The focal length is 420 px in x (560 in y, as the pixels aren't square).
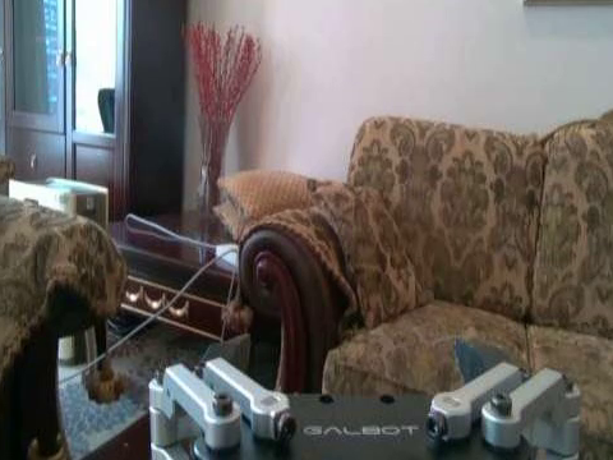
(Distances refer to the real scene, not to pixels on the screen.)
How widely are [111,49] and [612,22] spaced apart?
7.628ft

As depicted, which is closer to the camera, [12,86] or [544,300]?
[544,300]

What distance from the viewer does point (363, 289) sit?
1.252 meters

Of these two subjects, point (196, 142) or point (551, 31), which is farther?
point (196, 142)

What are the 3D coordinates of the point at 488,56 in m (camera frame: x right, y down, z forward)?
(0.804, -0.573, 1.769)

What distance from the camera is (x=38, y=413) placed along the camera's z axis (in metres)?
0.941

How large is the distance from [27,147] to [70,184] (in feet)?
2.418

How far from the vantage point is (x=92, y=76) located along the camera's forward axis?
2.256 m

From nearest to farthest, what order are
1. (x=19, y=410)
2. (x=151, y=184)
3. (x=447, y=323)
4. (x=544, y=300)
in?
(x=19, y=410) < (x=447, y=323) < (x=544, y=300) < (x=151, y=184)

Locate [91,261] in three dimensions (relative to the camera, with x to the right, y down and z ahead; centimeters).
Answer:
(-50.5, 5.4, 100.0)

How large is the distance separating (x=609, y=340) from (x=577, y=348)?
18.9 cm

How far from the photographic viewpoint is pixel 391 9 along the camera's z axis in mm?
1933

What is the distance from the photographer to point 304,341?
1.223 m

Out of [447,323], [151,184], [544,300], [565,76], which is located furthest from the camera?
[151,184]

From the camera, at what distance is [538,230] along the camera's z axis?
4.801 feet

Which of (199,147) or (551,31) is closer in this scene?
(551,31)

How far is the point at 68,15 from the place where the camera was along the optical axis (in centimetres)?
223.8

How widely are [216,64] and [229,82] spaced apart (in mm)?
93

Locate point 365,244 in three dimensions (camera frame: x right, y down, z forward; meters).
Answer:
(0.188, 0.033, 1.301)

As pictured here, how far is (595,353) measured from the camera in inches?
46.46

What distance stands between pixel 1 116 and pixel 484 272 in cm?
281.7

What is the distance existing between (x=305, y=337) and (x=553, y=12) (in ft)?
4.739

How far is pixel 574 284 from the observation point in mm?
1382
